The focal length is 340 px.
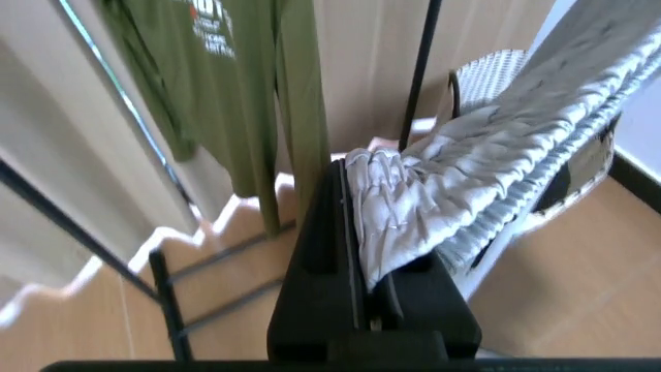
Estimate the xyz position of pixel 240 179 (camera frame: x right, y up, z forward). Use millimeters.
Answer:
(-161, 14, 629)

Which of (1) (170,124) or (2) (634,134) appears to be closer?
(1) (170,124)

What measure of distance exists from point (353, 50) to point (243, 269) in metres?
0.715

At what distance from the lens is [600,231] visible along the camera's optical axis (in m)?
1.074

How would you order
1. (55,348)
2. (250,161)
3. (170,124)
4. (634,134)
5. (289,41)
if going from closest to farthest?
(289,41) < (250,161) < (170,124) < (55,348) < (634,134)

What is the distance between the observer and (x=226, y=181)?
106.0 centimetres

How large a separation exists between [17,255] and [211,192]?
50.8 cm

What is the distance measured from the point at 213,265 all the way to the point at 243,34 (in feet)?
2.847

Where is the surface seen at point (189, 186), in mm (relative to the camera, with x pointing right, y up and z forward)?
(-383, 1, 944)

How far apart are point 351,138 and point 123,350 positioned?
3.030ft

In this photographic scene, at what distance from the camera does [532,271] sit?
38.80 inches

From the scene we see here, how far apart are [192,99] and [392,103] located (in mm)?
712

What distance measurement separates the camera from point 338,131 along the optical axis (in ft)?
3.651

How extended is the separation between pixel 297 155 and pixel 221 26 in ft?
0.546

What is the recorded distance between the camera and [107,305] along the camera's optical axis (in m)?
0.996

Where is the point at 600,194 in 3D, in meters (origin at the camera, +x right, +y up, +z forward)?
(0.948, -0.027, 1.162)

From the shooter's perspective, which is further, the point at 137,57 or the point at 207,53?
the point at 137,57

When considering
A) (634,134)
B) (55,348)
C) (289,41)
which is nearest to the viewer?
(289,41)

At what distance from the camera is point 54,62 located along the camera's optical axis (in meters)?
0.615

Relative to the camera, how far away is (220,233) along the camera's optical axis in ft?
3.719

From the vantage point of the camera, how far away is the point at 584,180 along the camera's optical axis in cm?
73.7

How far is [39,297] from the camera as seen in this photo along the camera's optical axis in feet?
3.336

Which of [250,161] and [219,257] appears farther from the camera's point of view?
[219,257]
